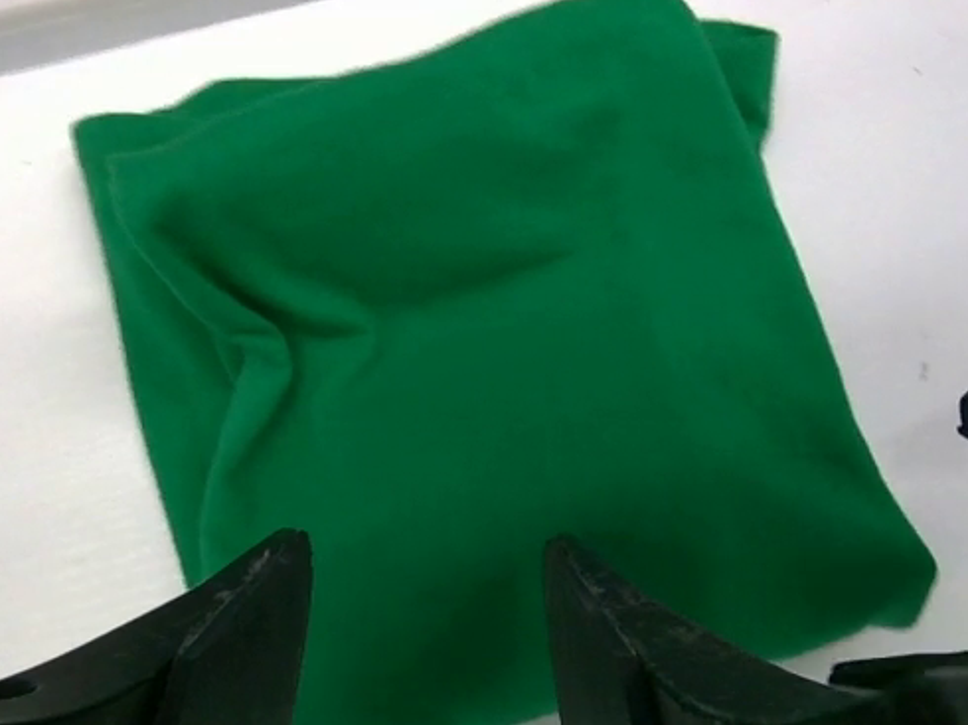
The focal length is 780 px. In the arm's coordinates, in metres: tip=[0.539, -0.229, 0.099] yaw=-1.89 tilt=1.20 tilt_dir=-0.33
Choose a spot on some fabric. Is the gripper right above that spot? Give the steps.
Fabric: pixel (465, 303)
Where the gripper would land: (426, 573)
Error right in the image ≈ 0.009 m
Error up in the image ≈ 0.067 m
Image right, in the arm's axes = (cos(yaw), sin(yaw)) = (cos(-1.89), sin(-1.89)) = (-0.314, -0.949)
Image up, in the arm's axes = (-sin(yaw), cos(yaw)) = (0.949, -0.314)
Move = error right * image right + error up * image up = 0.009 * (-0.314, -0.949) + 0.067 * (0.949, -0.314) = (0.061, -0.030) m
New position = tip + move = (0.539, -0.229) + (0.061, -0.030) = (0.600, -0.259) m
Length of the move = sqrt(0.061^2 + (-0.030)^2) = 0.068 m
Lined up (within 0.02 m)? 0.068 >= 0.02, so no
